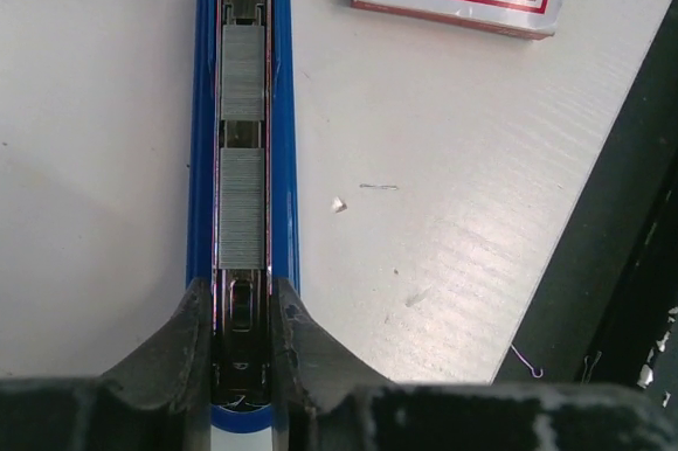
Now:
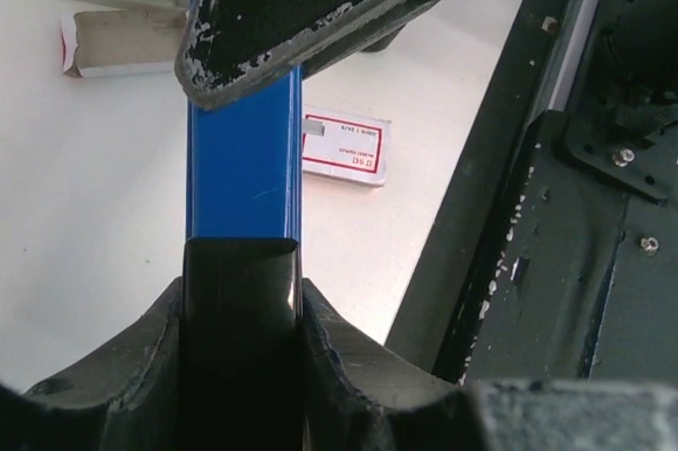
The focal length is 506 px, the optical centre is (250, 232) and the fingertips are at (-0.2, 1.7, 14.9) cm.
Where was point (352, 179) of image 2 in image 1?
[503, 24]
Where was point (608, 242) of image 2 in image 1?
out of view
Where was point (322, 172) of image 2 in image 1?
[452, 14]
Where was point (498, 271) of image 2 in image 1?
out of view
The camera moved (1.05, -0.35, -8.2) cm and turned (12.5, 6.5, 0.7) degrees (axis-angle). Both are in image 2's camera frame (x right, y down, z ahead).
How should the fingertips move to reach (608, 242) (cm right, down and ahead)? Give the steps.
Match in image 1: out of view, so can't triangulate
Estimated depth ≈ 28.4 cm
Right of the camera ≈ 20.3 cm
Down from the camera ≈ 0.6 cm
Offset = (right, down, depth) - fingertips = (20.3, 0.6, 28.4) - (-0.2, 1.7, 14.9) = (20.5, -1.1, 13.5) cm
Is that point where the fingertips would close? no
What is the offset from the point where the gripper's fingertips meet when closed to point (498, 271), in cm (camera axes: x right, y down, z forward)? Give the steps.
Match in image 1: out of view, so can't triangulate
Estimated depth ≈ 27.1 cm
Right of the camera = (x - centre x) * depth / focal length = (498 - 250) * 27.1 / 506 = 13.3 cm
Down from the camera = (y - centre y) * depth / focal length = (271 - 232) * 27.1 / 506 = 2.1 cm
Offset = (right, down, depth) - fingertips = (13.3, 2.1, 27.1) - (-0.2, 1.7, 14.9) = (13.5, 0.4, 12.2) cm
Is that point where the fingertips would close? no
